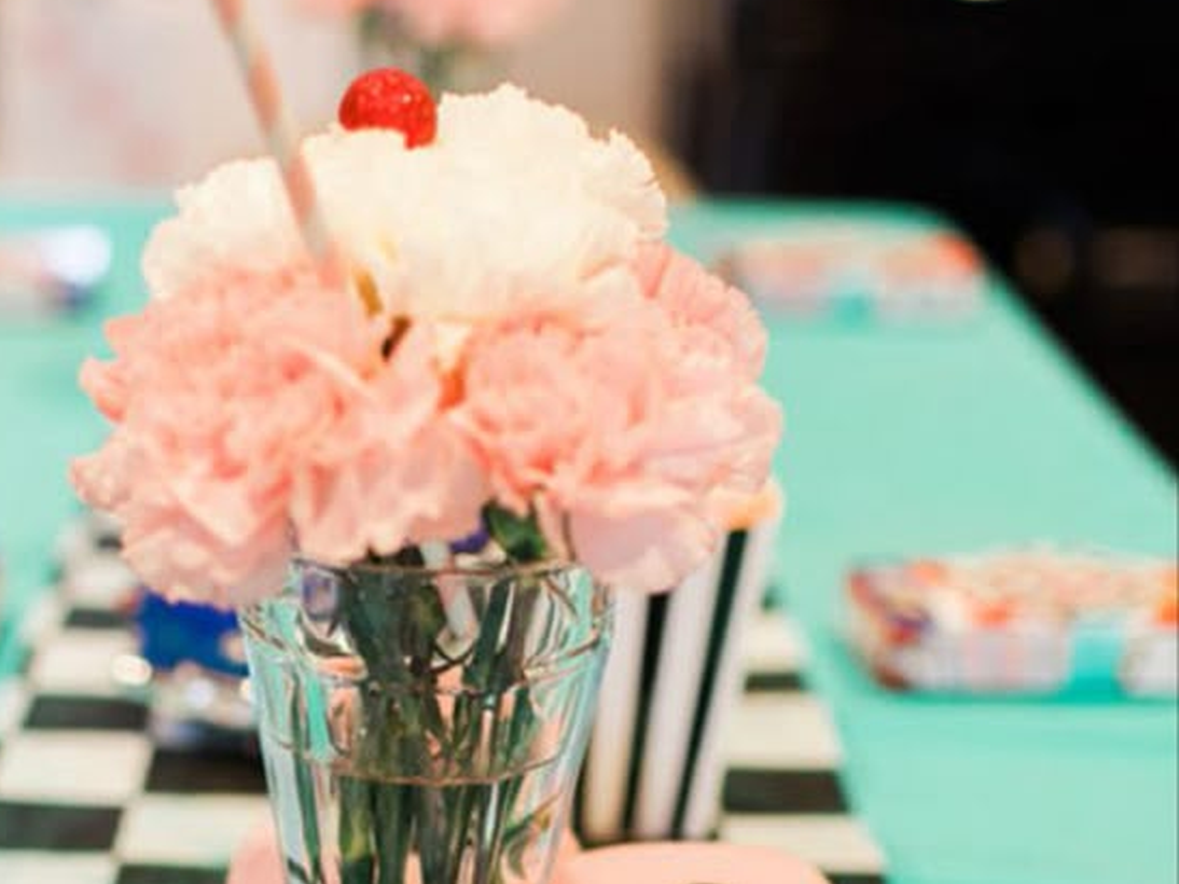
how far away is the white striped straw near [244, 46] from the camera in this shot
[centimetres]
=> Relative to the camera, the white striped straw near [244, 46] sits at a depth of 79.6 centimetres.
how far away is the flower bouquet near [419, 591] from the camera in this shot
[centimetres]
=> Relative to the camera, the flower bouquet near [419, 591] sits at a depth of 83.9 centimetres.
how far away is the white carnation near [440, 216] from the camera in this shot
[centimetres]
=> Relative to the camera, the white carnation near [440, 216] sits at a depth of 80.2 centimetres.
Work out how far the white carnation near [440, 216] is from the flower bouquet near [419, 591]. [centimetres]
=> As the crow flies, the white carnation near [440, 216] to the flower bouquet near [419, 591] is 9.0 centimetres.
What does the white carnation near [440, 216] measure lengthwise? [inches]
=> In real life, the white carnation near [440, 216] is about 4.6 inches long.
